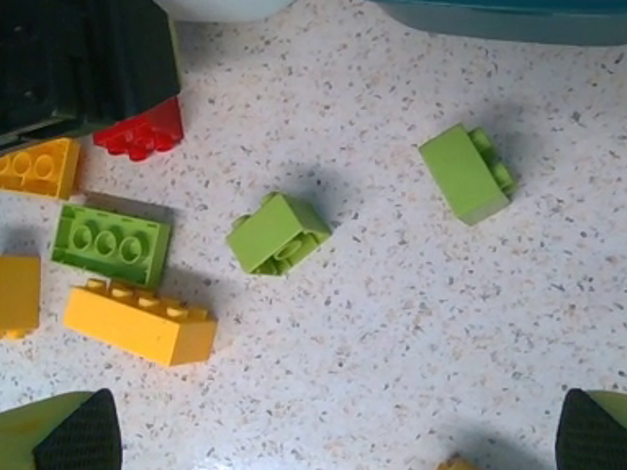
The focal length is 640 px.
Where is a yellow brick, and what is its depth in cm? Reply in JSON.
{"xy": [146, 325], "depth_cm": 28.0}
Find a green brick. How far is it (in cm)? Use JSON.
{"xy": [108, 244], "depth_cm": 32.4}
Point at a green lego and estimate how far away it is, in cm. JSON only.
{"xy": [284, 231], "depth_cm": 26.2}
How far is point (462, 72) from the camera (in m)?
0.277
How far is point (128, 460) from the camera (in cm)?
30.9
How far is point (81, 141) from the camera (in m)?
0.350
